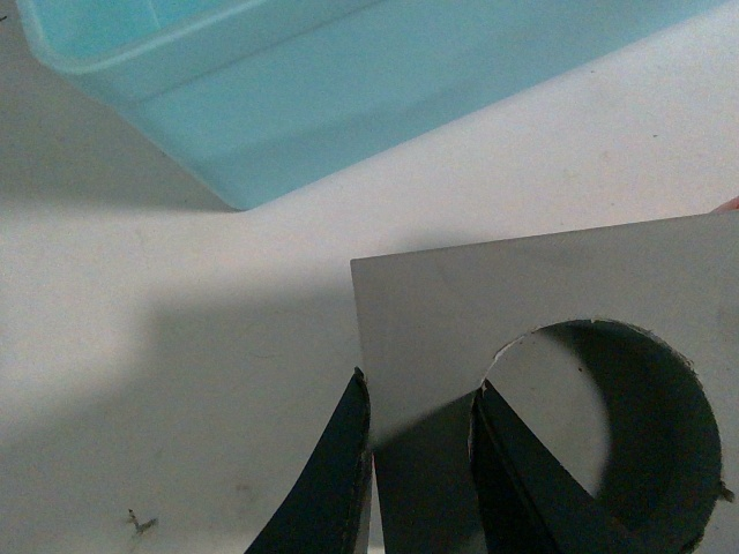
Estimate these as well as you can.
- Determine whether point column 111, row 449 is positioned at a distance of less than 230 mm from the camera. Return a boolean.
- True
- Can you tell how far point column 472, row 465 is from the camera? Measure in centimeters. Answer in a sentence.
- Point column 472, row 465 has a depth from the camera of 9.0 cm.
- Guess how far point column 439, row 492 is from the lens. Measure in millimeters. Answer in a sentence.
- Along the camera's viewing axis, point column 439, row 492 is 90 mm out.
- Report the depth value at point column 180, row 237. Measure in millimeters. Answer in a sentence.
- In this image, the depth of point column 180, row 237 is roughly 202 mm.
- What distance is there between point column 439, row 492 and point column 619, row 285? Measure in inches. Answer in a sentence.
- The straight-line distance between point column 439, row 492 and point column 619, row 285 is 2.2 in.
